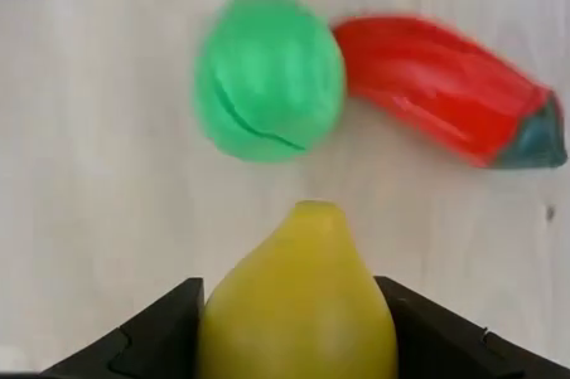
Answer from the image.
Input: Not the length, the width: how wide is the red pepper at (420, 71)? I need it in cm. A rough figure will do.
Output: I'd put it at 3 cm.
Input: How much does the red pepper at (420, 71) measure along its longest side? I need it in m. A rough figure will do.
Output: around 0.08 m
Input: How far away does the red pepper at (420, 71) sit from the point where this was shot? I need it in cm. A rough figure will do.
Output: Around 13 cm.
